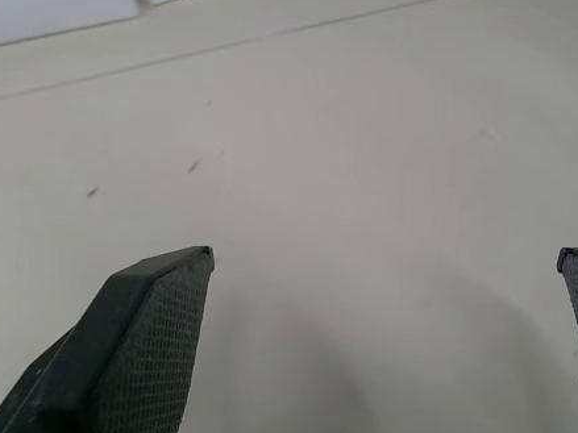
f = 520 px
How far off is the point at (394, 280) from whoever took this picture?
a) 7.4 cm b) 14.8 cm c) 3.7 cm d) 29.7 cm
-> b)
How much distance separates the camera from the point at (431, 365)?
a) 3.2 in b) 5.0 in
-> b)
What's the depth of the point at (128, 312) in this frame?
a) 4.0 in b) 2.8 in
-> b)
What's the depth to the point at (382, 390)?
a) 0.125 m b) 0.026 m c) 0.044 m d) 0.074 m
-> a)
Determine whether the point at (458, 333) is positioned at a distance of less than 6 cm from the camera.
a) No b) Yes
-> a)
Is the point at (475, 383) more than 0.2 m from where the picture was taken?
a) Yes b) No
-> b)
